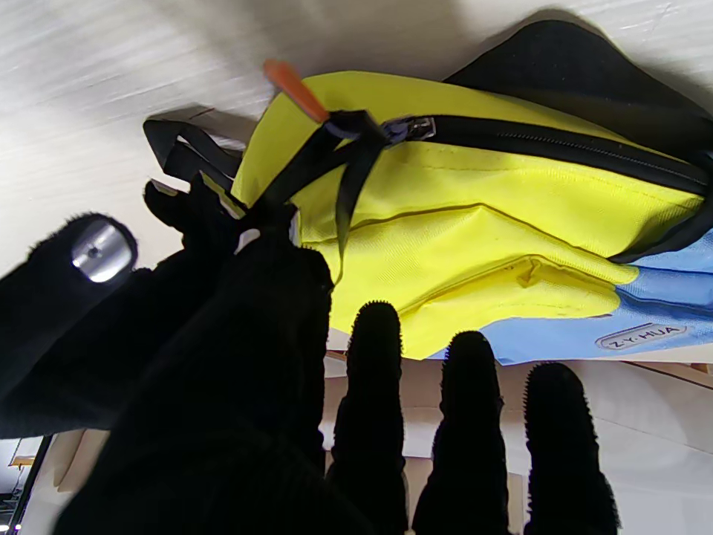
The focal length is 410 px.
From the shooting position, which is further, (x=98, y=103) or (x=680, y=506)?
(x=680, y=506)

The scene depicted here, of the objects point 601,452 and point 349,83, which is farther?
point 601,452

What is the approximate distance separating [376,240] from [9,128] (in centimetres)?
28.3

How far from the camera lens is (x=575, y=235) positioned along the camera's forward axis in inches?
7.41

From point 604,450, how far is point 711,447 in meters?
0.137

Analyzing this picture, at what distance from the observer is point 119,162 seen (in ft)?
1.033

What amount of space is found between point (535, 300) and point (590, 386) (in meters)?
0.505

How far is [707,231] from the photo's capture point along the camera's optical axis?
0.564 feet

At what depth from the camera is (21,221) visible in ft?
1.513

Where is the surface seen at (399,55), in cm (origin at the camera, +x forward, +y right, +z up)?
(18.8, 2.0, 9.8)

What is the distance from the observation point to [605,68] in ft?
0.531

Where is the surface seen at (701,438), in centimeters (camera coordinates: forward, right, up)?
(53.8, 48.8, -24.2)

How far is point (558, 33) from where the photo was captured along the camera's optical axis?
0.520 ft

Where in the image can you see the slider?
[411, 128]

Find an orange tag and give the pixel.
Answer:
[295, 81]

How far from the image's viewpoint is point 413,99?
0.531 feet

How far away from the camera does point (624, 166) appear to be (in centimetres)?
15.7

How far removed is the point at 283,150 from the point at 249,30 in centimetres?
5.5

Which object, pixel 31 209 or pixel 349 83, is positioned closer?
pixel 349 83
